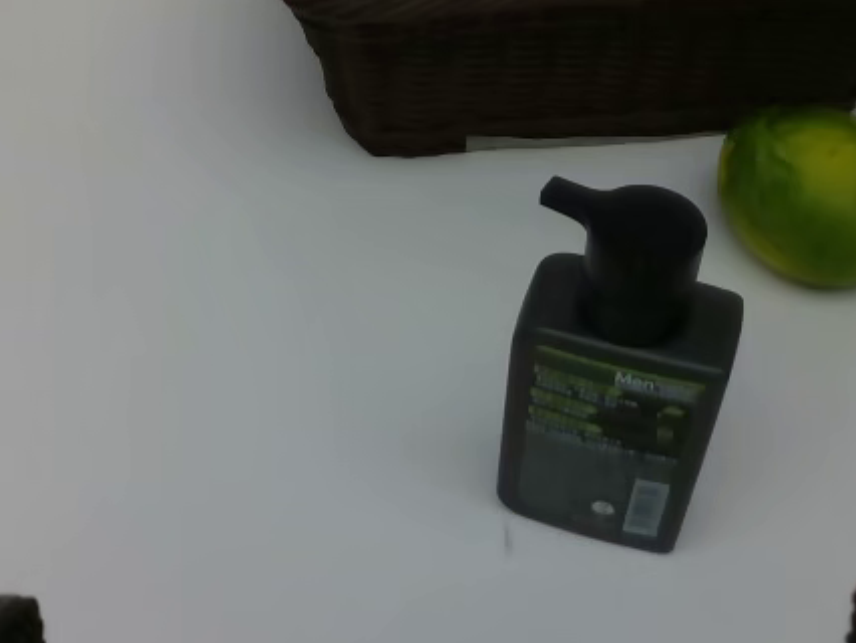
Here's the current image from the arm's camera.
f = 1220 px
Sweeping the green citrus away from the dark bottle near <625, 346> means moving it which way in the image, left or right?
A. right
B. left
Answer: A. right
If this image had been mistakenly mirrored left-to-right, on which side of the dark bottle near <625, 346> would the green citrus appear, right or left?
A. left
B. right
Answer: A. left
